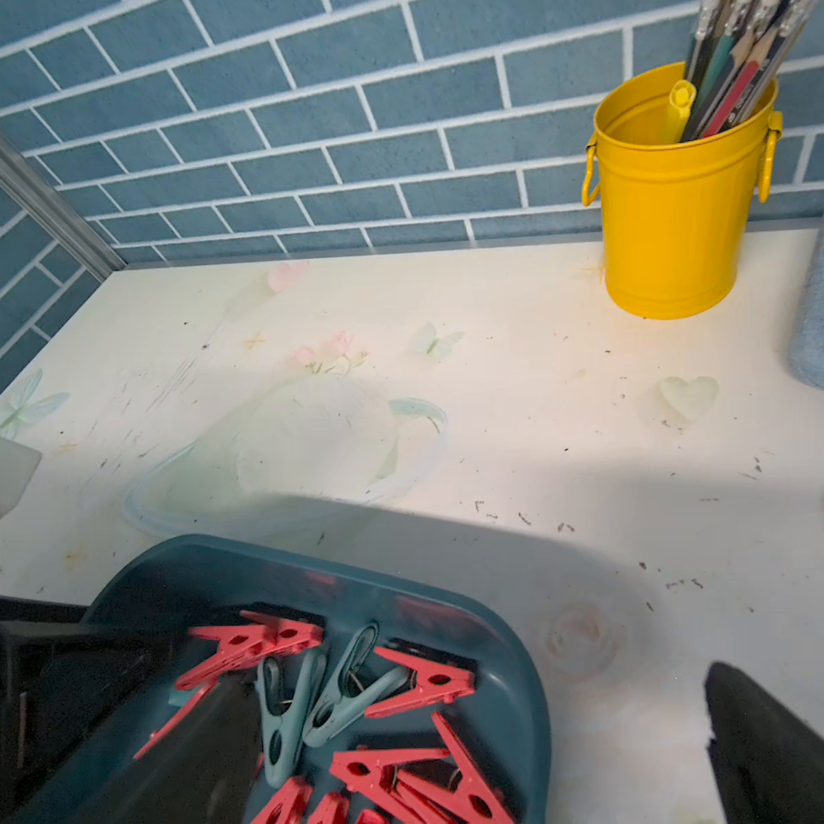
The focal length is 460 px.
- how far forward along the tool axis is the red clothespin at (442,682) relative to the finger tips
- roughly 9.6 centimetres
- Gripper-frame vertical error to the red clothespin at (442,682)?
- down: 12.8 centimetres
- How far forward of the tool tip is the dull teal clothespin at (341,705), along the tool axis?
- roughly 8.9 centimetres
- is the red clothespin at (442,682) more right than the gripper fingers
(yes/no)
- no
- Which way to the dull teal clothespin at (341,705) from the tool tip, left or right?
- left
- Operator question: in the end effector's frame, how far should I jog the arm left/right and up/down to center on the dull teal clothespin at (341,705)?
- left: 6.6 centimetres and down: 13.5 centimetres
